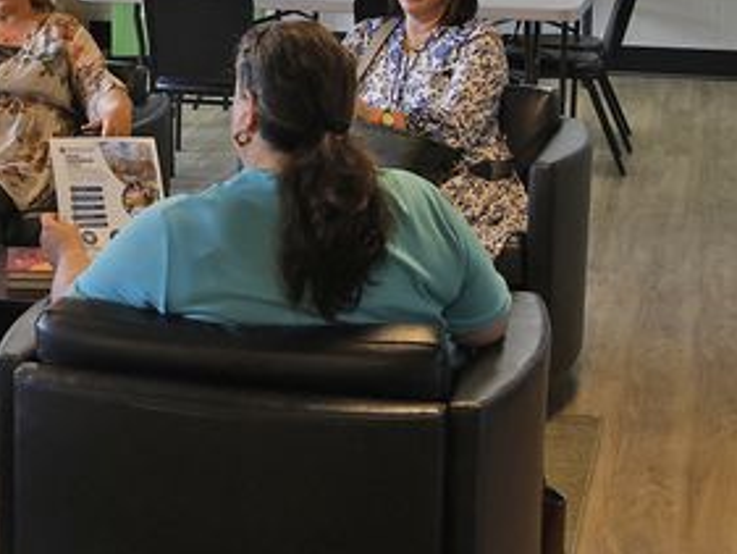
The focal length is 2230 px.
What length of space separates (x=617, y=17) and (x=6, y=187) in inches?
156

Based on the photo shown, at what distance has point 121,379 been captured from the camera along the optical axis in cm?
323

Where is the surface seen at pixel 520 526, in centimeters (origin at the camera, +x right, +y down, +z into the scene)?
(23, 38, 346)

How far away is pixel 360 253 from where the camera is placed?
3.19 m

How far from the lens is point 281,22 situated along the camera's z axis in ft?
10.9

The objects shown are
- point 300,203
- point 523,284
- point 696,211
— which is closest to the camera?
point 300,203

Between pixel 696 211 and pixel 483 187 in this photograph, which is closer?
pixel 483 187

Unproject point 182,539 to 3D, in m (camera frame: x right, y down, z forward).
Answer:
(-0.27, 0.38, 3.23)

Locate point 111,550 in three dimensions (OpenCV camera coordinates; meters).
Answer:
(-0.38, 0.40, 3.27)

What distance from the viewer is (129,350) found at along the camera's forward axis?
321cm

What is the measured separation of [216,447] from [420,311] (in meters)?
0.37

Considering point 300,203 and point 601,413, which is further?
point 601,413

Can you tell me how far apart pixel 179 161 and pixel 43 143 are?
3105 mm

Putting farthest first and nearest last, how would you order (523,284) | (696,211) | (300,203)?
1. (696,211)
2. (523,284)
3. (300,203)

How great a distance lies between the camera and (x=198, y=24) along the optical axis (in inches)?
305

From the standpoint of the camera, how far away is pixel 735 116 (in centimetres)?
1003

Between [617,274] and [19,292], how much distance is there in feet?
9.03

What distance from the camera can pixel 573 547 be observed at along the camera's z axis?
447 centimetres

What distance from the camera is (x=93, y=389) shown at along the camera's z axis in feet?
10.6

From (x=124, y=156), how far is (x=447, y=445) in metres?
1.77

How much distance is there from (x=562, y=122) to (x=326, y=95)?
2.53m

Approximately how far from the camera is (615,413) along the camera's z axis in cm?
544
